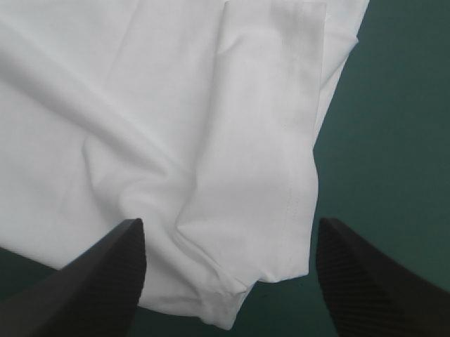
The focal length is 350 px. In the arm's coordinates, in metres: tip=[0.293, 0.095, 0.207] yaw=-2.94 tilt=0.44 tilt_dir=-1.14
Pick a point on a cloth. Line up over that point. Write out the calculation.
Cloth: pixel (172, 114)
Going straight down, the gripper lands at: (244, 207)
Gap right in the image ≈ -0.054 m
Gap up in the image ≈ 0.068 m
Image right, in the arm's axes = (cos(yaw), sin(yaw)) = (cos(-2.94), sin(-2.94)) = (-0.980, -0.200)
Image up, in the arm's axes = (-sin(yaw), cos(yaw)) = (0.200, -0.980)
Move = gap right × image right + gap up × image up = -0.054 × (-0.980, -0.200) + 0.068 × (0.200, -0.980) = (0.067, -0.056) m
Target = tip + move = (0.293, 0.095) + (0.067, -0.056) = (0.360, 0.039) m
Distance to move = √(0.067² + (-0.056)²) = 0.087 m
Already lined up (within 0.02 m)? 0.087 ≥ 0.02, so no
